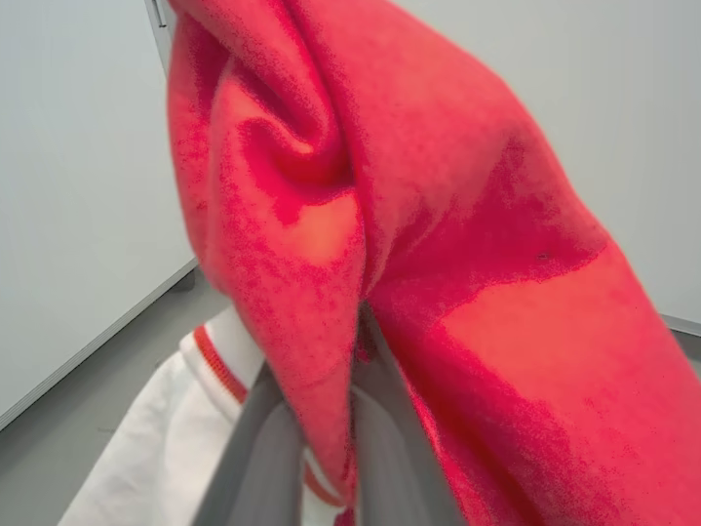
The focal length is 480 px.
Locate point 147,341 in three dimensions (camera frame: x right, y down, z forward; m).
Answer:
(-0.333, 0.129, 0.762)

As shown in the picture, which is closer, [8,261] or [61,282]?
[8,261]

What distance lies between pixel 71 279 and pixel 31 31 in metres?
0.301

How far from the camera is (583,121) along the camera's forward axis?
0.560m

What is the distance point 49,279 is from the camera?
577mm

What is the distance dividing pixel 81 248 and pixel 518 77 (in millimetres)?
584

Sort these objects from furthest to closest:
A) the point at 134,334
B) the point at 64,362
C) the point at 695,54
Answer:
the point at 134,334 > the point at 64,362 > the point at 695,54

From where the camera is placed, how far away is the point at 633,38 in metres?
0.496

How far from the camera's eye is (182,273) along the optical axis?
2.612 feet

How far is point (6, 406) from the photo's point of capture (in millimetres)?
562

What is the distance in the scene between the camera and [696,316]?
632 millimetres

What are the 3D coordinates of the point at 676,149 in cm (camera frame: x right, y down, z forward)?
(35.1, -12.2, 53.6)

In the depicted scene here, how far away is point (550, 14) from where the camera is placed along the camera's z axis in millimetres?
513

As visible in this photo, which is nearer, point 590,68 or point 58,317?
point 590,68

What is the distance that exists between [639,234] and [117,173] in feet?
2.219

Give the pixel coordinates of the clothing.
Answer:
(469, 254)

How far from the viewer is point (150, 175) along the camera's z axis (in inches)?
26.92

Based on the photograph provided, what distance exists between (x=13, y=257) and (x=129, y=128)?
226 millimetres
